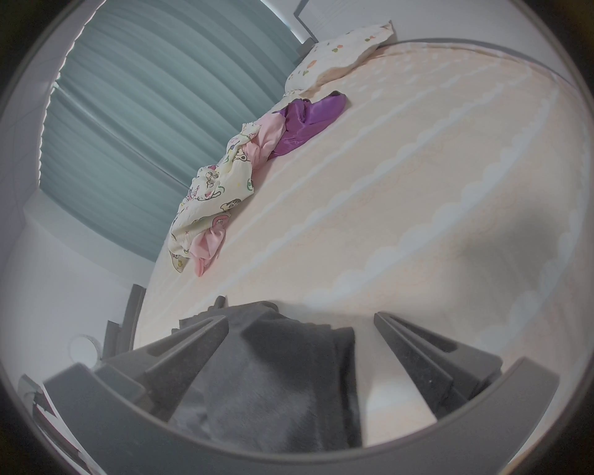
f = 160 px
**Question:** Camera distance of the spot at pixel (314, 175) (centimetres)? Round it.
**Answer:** About 20 centimetres.

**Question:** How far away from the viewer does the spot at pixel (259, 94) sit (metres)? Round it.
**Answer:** 1.05 metres or so.

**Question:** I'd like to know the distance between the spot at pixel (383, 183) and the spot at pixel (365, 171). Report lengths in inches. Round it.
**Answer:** 1 inch

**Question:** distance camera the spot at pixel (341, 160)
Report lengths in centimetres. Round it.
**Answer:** The spot at pixel (341, 160) sits about 18 centimetres away.

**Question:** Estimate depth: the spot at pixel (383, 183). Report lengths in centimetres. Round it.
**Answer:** Close to 13 centimetres.

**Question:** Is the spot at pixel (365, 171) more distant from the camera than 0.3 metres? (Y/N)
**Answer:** N

